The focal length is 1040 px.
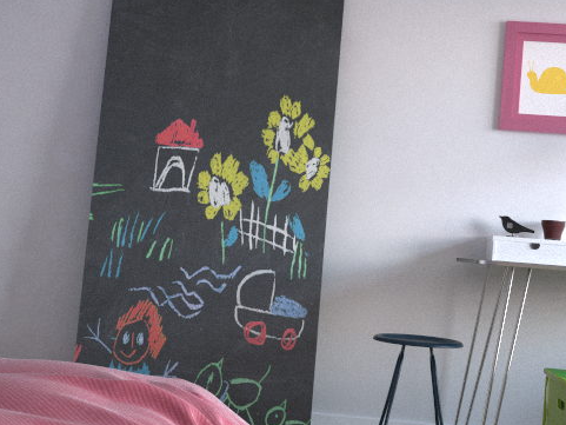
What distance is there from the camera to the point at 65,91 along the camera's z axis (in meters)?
4.38

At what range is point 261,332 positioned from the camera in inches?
161

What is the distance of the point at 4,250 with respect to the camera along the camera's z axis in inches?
172

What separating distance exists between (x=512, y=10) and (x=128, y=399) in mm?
2872

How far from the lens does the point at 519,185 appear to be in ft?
13.9

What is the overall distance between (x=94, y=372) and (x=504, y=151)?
8.36ft

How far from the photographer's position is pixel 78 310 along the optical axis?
434 cm

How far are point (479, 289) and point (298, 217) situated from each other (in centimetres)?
79

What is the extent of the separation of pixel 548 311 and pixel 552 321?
44mm

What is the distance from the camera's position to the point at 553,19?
4.24m

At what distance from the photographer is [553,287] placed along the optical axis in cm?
420

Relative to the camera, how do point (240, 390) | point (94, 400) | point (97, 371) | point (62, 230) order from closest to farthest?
1. point (94, 400)
2. point (97, 371)
3. point (240, 390)
4. point (62, 230)

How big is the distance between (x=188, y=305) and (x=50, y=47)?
4.12 ft

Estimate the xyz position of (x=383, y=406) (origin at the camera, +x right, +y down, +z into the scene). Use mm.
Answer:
(405, 788, 4232)

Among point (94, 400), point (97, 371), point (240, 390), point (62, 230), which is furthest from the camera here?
point (62, 230)

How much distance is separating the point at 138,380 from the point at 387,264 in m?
2.22

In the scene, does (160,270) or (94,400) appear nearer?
(94,400)

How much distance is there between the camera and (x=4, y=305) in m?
4.36

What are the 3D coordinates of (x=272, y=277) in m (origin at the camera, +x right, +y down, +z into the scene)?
(-0.04, 0.26, 4.12)

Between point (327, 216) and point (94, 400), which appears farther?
point (327, 216)

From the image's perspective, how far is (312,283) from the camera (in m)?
4.10

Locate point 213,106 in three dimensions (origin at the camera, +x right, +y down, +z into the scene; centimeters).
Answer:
(-28, -43, 422)
